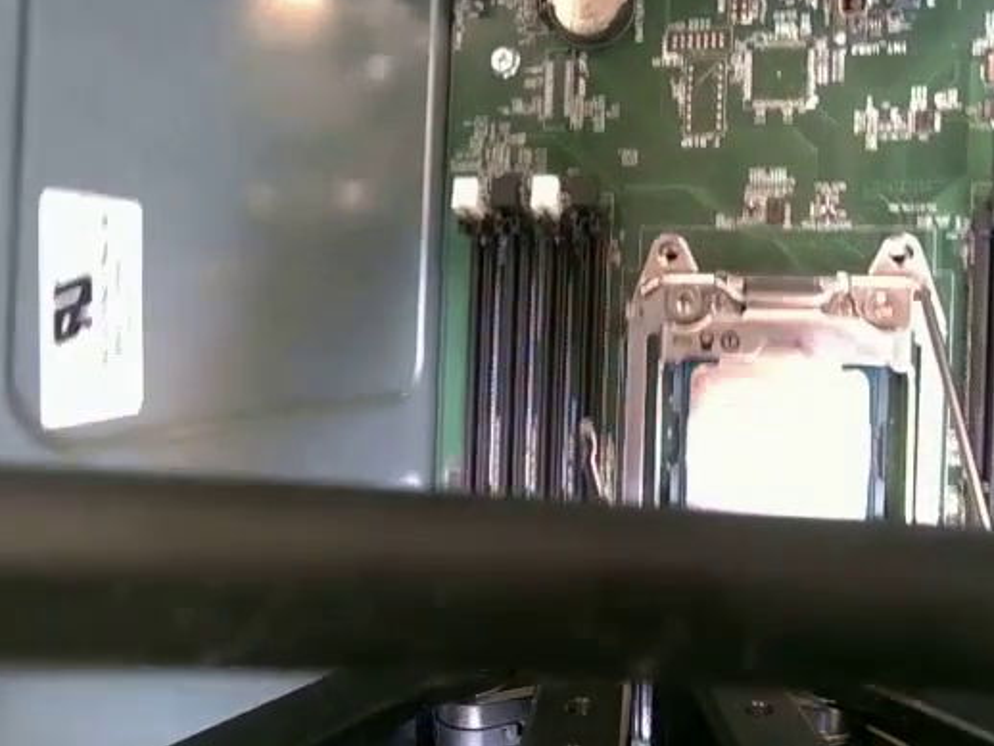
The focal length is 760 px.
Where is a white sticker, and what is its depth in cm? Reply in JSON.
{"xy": [93, 361], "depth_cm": 10.3}
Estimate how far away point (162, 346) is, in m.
0.115
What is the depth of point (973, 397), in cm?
17.6
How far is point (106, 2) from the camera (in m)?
0.102
